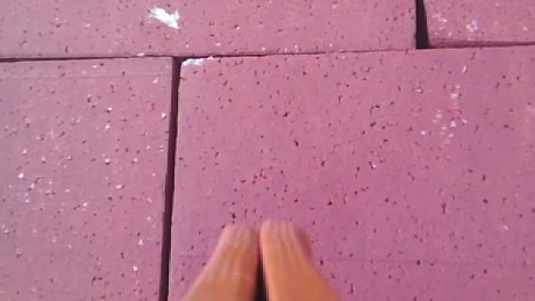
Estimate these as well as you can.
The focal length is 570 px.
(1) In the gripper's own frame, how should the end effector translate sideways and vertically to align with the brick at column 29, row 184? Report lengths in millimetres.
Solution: 110 millimeters left / 55 millimeters down
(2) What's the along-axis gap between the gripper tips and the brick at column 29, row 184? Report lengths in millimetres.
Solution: 145 millimeters
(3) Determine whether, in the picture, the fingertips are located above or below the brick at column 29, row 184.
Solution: below
